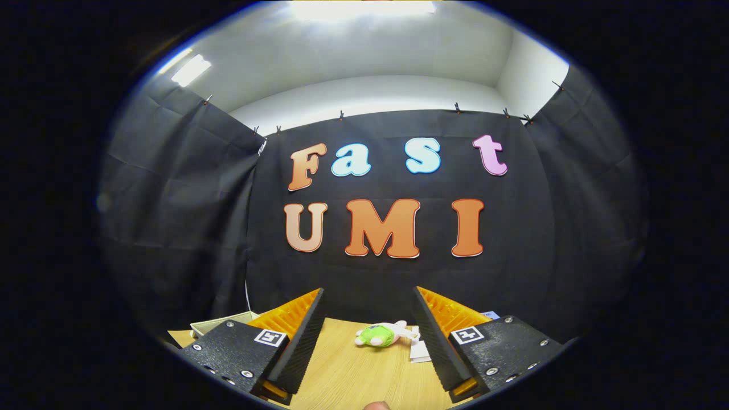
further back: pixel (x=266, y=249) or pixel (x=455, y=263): Pixel (x=266, y=249).
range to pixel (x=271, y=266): 97.6 cm.
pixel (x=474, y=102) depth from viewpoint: 138.3 cm.
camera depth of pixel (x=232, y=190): 94.4 cm.
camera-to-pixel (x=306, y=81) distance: 173.7 cm.
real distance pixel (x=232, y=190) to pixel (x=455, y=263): 135.0 cm.
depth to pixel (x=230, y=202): 92.6 cm.
